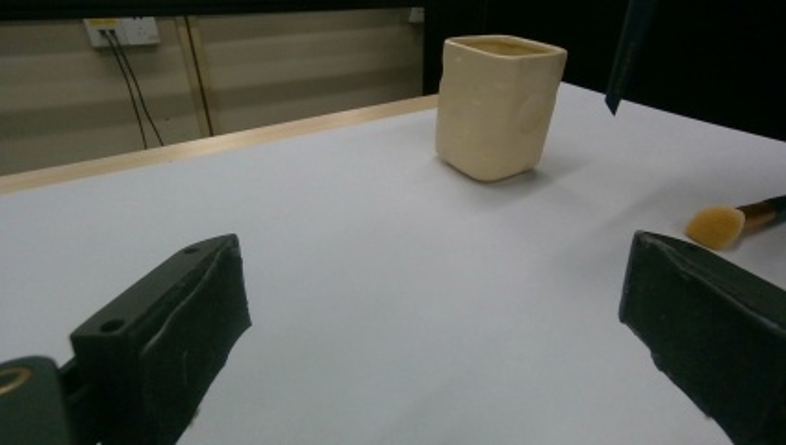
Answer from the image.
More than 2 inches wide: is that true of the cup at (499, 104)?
yes
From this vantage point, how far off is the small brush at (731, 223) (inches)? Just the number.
11.1
